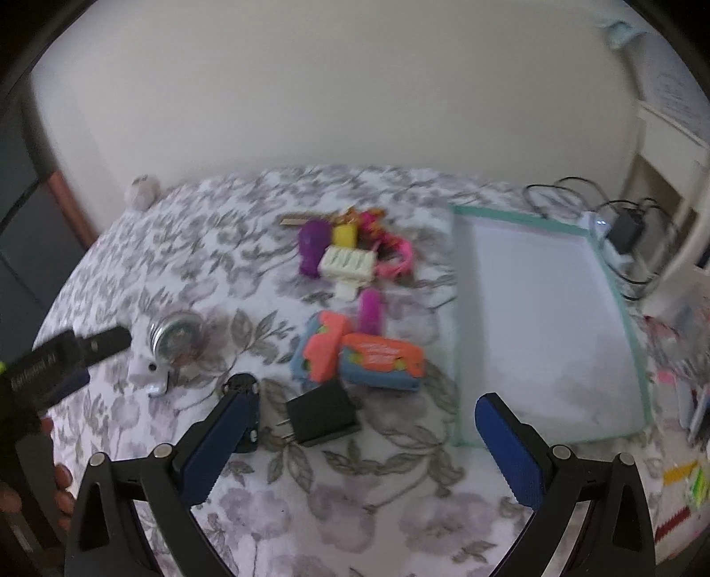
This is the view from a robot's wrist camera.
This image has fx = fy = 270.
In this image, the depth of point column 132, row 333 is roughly 0.297 metres.
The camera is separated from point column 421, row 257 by 0.319 metres.
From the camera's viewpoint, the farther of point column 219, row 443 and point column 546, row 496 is point column 219, row 443.
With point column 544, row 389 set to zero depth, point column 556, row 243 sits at 0.107 metres.
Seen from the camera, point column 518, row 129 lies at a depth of 0.361 metres.
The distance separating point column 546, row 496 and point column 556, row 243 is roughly 0.390 metres.
